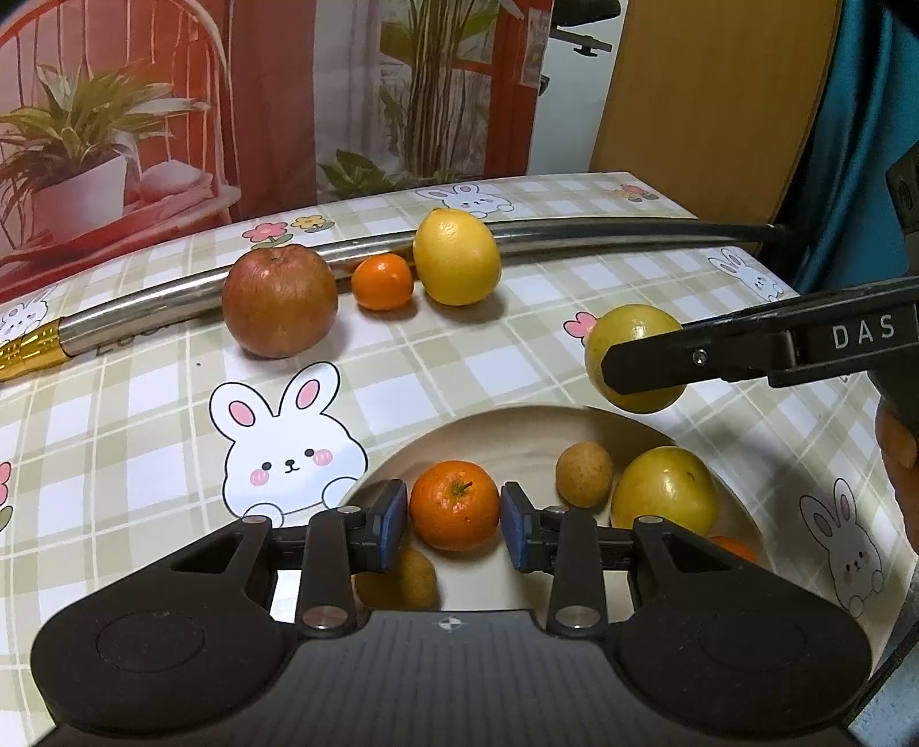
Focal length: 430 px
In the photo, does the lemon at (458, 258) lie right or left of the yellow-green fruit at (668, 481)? left
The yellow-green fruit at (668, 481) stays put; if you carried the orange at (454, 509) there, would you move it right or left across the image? right
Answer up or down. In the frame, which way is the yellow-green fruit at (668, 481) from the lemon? down
